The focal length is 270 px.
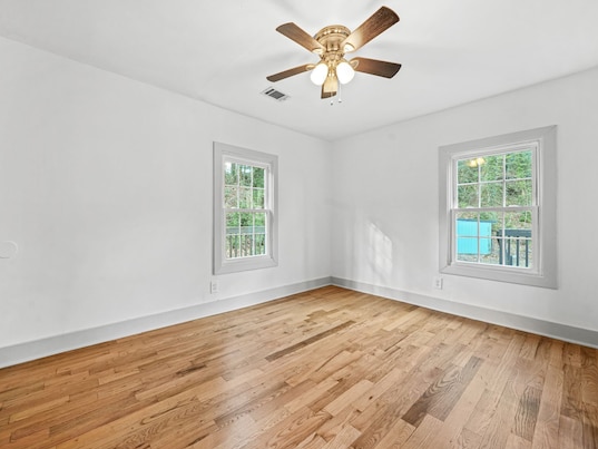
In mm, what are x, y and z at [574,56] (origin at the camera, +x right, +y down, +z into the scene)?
(2368, -1459, 2467)

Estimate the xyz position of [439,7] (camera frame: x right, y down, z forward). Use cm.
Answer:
(93, -146, 186)

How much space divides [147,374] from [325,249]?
332 centimetres

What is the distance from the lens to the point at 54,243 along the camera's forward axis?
2.22 m

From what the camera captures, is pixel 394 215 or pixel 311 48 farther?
pixel 394 215

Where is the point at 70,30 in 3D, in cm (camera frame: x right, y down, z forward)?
(-176, -149, 195)

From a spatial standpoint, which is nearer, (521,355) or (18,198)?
(18,198)

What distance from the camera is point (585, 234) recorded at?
274 centimetres

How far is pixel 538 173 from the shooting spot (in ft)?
9.82

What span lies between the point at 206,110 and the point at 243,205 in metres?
1.28

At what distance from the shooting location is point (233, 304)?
3471 mm

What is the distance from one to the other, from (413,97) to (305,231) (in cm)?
238

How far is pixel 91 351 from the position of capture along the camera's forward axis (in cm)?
231

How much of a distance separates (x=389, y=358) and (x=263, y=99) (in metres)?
2.99

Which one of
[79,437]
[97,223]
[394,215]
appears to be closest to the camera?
[79,437]

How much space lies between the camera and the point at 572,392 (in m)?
1.97

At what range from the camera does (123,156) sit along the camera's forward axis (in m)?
2.60

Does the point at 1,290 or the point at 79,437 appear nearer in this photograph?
the point at 79,437

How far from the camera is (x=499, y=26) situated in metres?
2.06

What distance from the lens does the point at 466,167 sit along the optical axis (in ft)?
11.6

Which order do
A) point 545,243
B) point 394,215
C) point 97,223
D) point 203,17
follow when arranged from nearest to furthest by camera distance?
point 203,17, point 97,223, point 545,243, point 394,215

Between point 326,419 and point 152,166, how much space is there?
2734 mm

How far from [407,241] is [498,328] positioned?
1369 millimetres
